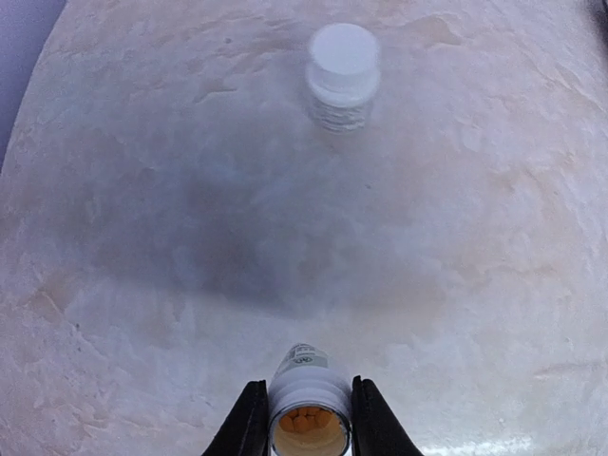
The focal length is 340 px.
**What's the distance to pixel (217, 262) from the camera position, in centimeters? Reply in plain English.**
Roughly 17.7 cm from the viewpoint.

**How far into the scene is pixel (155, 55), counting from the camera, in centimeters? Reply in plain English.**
Approximately 19.7 cm.

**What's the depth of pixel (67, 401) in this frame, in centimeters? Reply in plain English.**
I'd estimate 17.2 cm.

